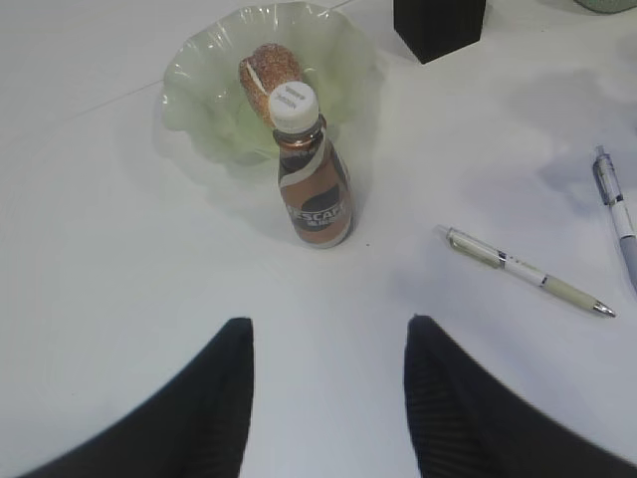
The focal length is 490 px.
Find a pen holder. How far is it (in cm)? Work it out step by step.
Pixel: (434, 27)
Opposite edges: (397, 31), (481, 31)
Apparent span = 481 - 397 = 84 px
True span ≈ 9.0 cm
Distance = focal length · true span / apparent span = 490 · 9.0 / 84 = 52.5 cm
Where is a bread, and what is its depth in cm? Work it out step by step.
Pixel: (273, 65)
Opposite edges: (251, 104), (284, 48)
Apparent span = √((284 - 251)² + (104 - 48)²) = 65 px
True span ≈ 6.5 cm
Distance = focal length · true span / apparent span = 490 · 6.5 / 65 = 49.0 cm
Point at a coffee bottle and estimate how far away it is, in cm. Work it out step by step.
Pixel: (313, 173)
Opposite edges: (279, 174), (337, 155)
Apparent span = √((337 - 279)² + (174 - 155)²) = 61 px
True span ≈ 4.6 cm
Distance = focal length · true span / apparent span = 490 · 4.6 / 61 = 37.0 cm
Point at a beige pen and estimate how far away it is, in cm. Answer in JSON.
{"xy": [461, 241], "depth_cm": 41.7}
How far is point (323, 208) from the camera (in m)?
0.384
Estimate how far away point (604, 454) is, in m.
0.066
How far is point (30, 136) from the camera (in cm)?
57.4
